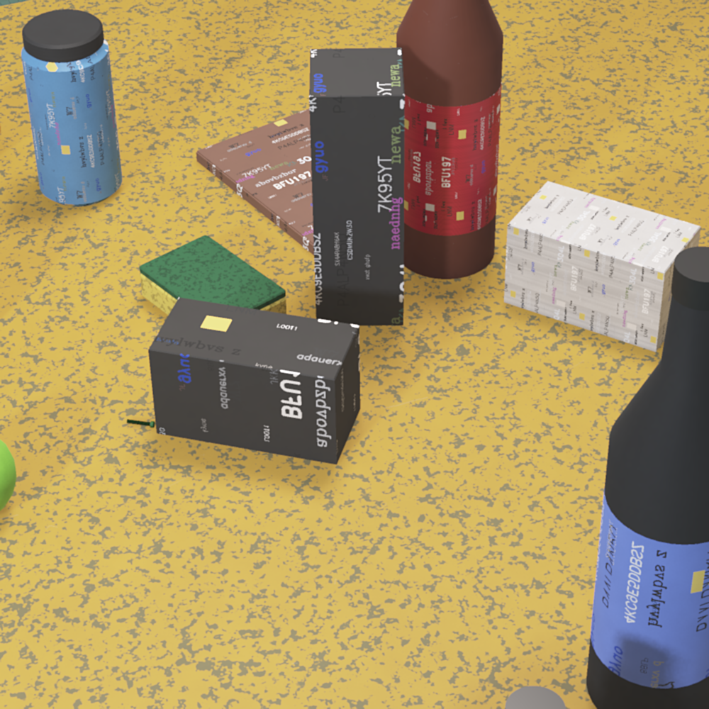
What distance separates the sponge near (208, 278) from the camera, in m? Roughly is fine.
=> Approx. 1.4 meters.
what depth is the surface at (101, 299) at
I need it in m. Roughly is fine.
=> Approx. 1.4 meters.
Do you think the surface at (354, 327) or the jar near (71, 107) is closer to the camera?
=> The surface at (354, 327).
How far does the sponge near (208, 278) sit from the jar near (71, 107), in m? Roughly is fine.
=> Approx. 0.2 meters.
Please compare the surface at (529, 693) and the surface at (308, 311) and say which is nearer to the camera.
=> The surface at (529, 693).
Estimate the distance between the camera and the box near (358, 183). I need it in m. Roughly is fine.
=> Approx. 1.3 meters.
